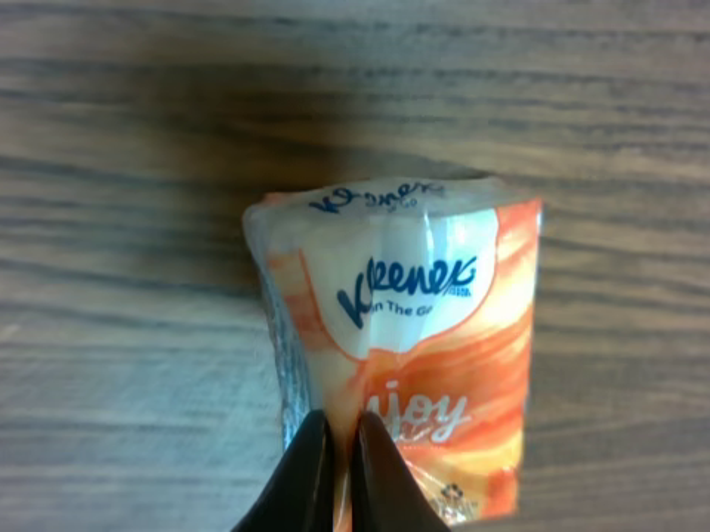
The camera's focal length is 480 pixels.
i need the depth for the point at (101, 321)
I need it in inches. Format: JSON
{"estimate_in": 4.1}
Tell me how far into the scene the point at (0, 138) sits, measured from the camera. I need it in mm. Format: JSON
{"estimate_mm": 90}
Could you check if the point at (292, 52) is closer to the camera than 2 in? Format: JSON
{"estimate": false}
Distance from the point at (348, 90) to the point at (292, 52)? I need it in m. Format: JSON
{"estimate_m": 0.013}
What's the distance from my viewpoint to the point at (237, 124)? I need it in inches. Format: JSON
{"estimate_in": 3.8}
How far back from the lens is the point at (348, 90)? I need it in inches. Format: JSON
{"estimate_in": 3.8}
